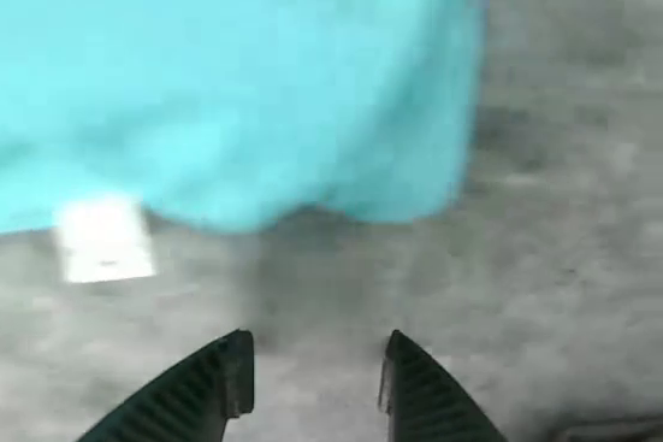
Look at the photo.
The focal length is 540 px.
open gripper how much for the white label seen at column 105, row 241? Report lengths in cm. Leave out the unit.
2.1
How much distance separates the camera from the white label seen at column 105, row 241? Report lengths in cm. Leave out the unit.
11.3
